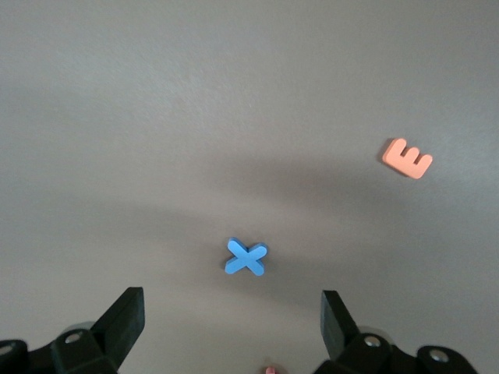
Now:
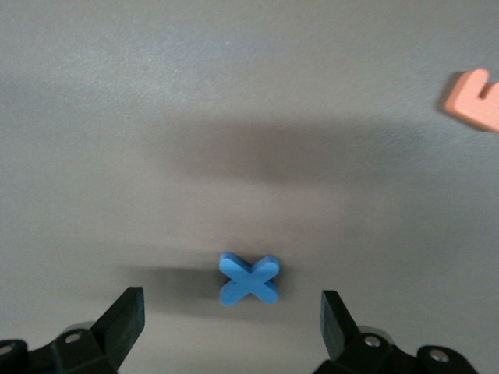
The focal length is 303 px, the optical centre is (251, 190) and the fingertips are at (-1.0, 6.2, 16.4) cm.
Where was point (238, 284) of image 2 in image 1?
[238, 259]
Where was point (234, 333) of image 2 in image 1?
[231, 295]
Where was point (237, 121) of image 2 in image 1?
[251, 153]
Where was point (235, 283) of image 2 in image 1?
[236, 258]
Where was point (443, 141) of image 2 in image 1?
[380, 180]
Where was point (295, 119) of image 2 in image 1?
[288, 156]
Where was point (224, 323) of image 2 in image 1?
[225, 287]
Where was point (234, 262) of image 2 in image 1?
[238, 244]
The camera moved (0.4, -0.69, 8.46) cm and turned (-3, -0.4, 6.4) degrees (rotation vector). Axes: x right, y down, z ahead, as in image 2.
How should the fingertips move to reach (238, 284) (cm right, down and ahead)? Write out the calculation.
Same point in image 1: (238, 259)
Lens distortion: small
With the camera's turn undone = (238, 259) rotated by (3, 0.4, -6.4) degrees = (247, 243)
Parallax in y = 243 − 284 = -41 px
Pixels from centre = 243 − 190 = 53 px
Depth = (focal length × move down − pixels from centre × move ahead) / parallax = (303 × (-0.69) − 53 × 8.46) / (-41) = (-209.07 − 448.38) / (-41) = -657.45 / (-41) = 16.0 cm
Right of the camera = (x − centre x) × depth / focal length = (238 − 251) × 16.0 / 303 = -0.7 cm
Down from the camera = (y − centre y) × depth / focal length = (284 − 190) × 16.0 / 303 = 5.0 cm
Offset = (right, down, depth) − fingertips = (-0.7, 5.0, 16.0) − (-1.0, 6.2, 16.4) = (0.3, -1.2, -0.4) cm
Is that point where the fingertips would close? maybe
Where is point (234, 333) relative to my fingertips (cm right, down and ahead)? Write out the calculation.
Same point in image 1: (231, 295)
Lens distortion: small
With the camera's turn undone = (231, 295) rotated by (3, 0.4, -6.4) degrees = (244, 279)
Parallax in y = 279 − 333 = -54 px
Pixels from centre = 279 − 190 = 89 px
Depth = (focal length × move down − pixels from centre × move ahead) / parallax = (303 × (-0.69) − 89 × 8.46) / (-54) = (-209.07 − 752.94) / (-54) = -962.01 / (-54) = 17.8 cm
Right of the camera = (x − centre x) × depth / focal length = (234 − 251) × 17.8 / 303 = -1.0 cm
Down from the camera = (y − centre y) × depth / focal length = (333 − 190) × 17.8 / 303 = 8.4 cm
Offset = (right, down, depth) − fingertips = (-1.0, 8.4, 17.8) − (-1.0, 6.2, 16.4) = (0.0, 2.2, 1.4) cm
Is that point where the fingertips would close? no
